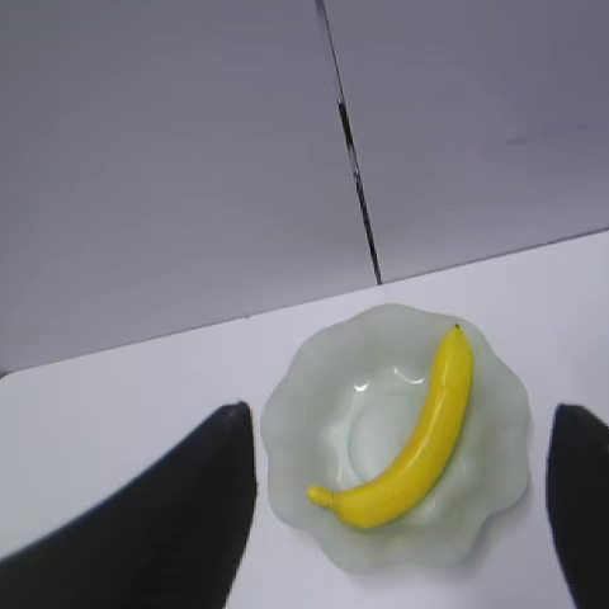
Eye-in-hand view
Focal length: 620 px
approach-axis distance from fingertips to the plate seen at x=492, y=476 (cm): 30.8
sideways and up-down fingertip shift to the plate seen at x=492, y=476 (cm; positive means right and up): 8.1, -25.1
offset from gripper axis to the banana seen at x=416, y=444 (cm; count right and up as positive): 2.2, -23.8
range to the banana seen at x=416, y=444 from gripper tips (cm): 40.8
